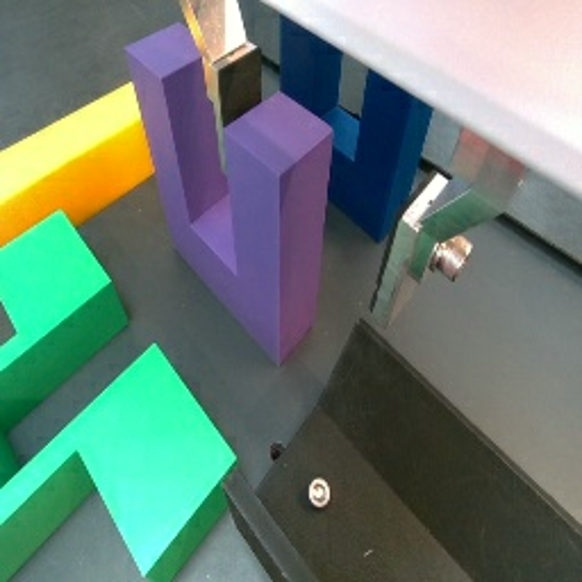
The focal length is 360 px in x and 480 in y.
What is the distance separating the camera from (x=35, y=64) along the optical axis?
0.921ft

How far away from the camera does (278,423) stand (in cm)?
18.4

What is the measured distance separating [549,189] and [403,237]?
19.3 cm

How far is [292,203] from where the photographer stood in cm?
13.5

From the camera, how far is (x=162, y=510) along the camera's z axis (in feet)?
0.445

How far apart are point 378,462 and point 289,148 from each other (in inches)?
4.47

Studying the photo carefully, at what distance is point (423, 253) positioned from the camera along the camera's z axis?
0.111 m

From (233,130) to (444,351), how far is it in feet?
0.496

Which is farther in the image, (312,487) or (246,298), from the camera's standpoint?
(246,298)

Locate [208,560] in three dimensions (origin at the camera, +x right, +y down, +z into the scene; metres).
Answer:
(-0.033, 0.088, 0.154)

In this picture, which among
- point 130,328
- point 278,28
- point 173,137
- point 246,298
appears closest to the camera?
point 173,137

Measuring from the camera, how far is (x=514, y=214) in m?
0.247

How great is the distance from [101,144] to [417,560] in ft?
0.832

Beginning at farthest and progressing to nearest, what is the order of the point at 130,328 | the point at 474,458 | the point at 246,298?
the point at 130,328 → the point at 246,298 → the point at 474,458

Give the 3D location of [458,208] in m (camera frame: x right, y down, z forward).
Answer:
(0.047, -0.017, 0.096)

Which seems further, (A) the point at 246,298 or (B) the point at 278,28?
(B) the point at 278,28

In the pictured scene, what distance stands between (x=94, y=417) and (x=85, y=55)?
257 mm

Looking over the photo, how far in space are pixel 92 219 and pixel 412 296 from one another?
0.223 m

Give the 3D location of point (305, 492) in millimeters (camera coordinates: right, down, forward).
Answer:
(10, 68, 162)

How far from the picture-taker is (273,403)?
18.9 centimetres

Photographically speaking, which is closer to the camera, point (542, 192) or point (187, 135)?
point (187, 135)

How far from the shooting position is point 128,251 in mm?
238

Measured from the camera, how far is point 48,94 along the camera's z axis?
0.286 m
